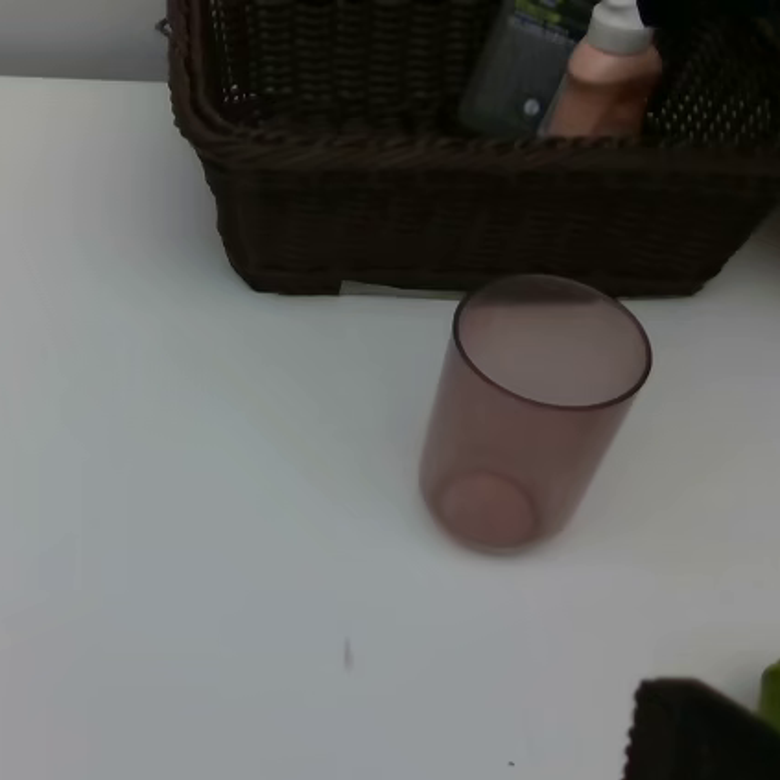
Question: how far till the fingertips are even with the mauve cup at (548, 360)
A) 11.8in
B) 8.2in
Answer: A

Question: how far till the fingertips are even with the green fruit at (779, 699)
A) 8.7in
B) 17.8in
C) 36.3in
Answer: A

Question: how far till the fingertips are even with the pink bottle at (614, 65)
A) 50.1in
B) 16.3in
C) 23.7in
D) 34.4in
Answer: B

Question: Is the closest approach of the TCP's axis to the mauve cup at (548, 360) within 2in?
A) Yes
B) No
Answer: B

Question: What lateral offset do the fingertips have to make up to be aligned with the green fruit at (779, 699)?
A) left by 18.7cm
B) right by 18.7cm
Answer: B

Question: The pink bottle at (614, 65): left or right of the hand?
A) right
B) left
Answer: A

